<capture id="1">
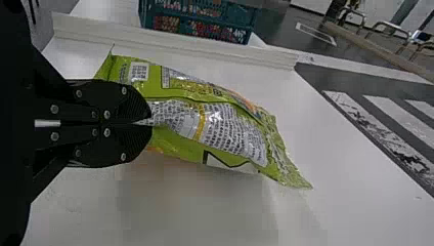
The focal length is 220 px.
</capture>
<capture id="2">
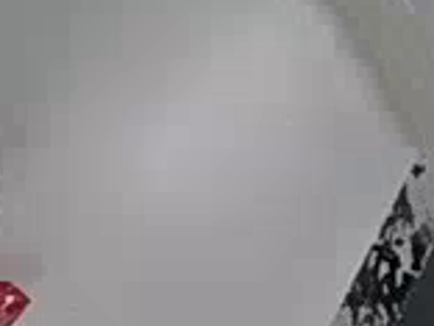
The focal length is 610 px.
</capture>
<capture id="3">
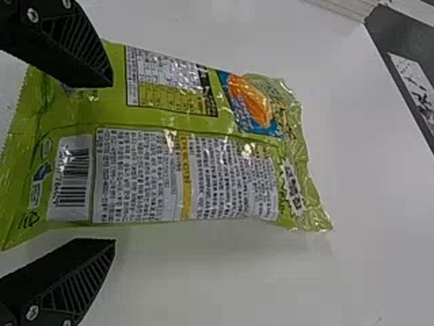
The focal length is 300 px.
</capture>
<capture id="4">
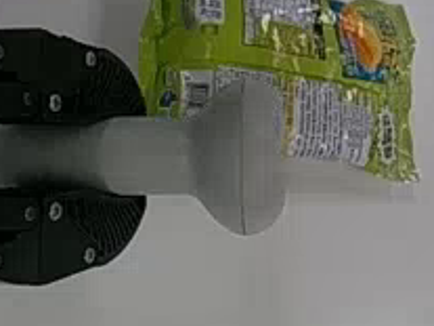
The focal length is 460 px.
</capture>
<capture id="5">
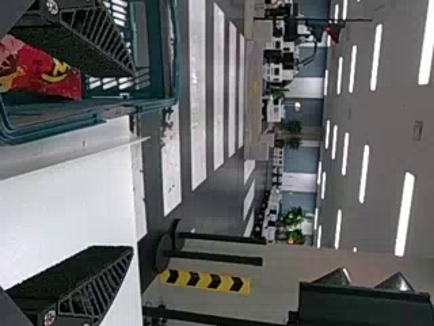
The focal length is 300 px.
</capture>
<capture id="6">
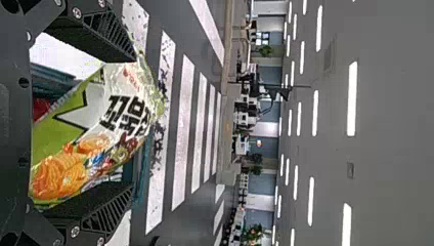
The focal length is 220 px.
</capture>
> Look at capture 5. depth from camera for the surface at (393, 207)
4.21m
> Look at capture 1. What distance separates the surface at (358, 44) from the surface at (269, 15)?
2.70m
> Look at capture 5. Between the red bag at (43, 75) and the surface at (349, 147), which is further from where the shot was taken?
The surface at (349, 147)
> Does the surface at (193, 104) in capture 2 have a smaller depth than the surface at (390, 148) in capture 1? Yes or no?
Yes
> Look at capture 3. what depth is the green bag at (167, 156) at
0.18m
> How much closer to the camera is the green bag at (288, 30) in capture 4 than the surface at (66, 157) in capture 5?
0.12m
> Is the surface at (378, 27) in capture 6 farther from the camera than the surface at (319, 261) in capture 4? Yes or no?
Yes
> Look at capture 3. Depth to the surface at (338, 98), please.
0.39m
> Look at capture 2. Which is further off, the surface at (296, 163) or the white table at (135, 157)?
The surface at (296, 163)
